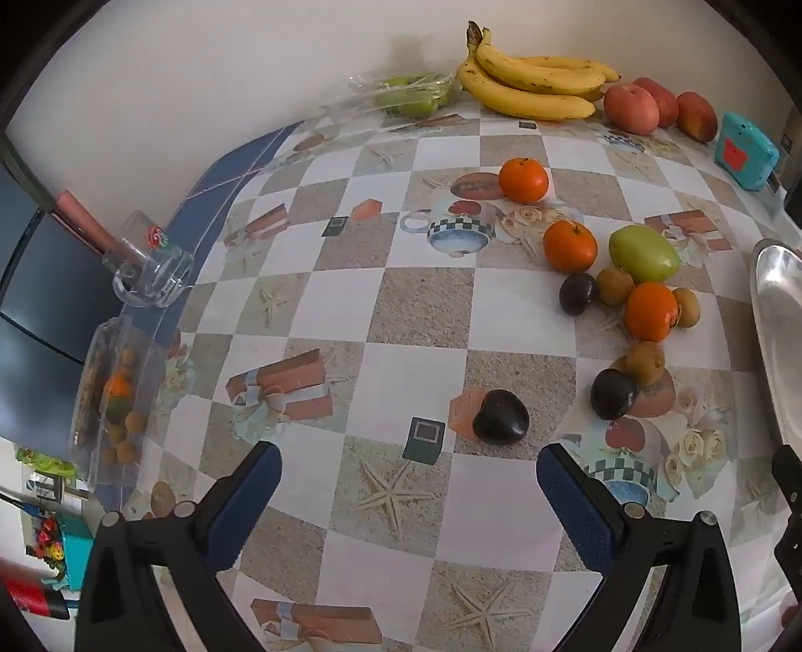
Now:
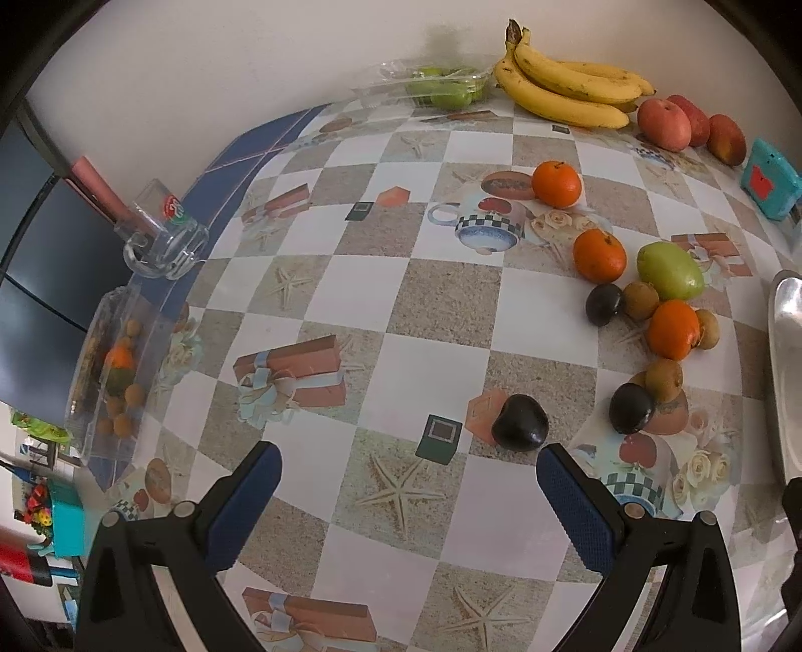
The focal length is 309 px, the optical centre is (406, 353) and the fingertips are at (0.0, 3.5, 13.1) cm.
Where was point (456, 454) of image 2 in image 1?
[441, 453]
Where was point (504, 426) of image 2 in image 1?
[484, 422]
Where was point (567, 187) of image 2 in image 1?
[533, 182]
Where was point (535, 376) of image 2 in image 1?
[514, 371]
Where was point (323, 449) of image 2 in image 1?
[315, 459]
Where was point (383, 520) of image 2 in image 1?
[377, 523]
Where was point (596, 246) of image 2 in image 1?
[565, 237]
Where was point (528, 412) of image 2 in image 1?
[506, 406]
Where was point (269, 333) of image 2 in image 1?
[257, 352]
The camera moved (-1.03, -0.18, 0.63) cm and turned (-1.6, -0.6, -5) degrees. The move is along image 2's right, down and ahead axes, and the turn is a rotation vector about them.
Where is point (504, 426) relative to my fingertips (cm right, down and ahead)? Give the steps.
Same point in image 1: (484, 422)
Lens distortion: too large to triangulate
Depth ≈ 14.1 cm
Right of the camera ≈ 4.8 cm
Down from the camera ≈ 3.5 cm
Offset = (right, down, depth) - fingertips = (4.8, 3.5, 14.1) - (0.0, 3.5, 13.1) = (4.8, 0.0, 1.0) cm
Is that point where the fingertips would close? maybe
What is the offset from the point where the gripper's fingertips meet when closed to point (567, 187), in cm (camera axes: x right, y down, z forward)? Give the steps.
Same point in image 1: (533, 182)
Lens distortion: too large to triangulate
Depth ≈ 18.3 cm
Right of the camera ≈ 12.0 cm
Down from the camera ≈ -12.4 cm
Offset = (right, down, depth) - fingertips = (12.0, -12.4, 18.3) - (0.0, 3.5, 13.1) = (12.0, -15.9, 5.2) cm
Is that point where the fingertips would close? no
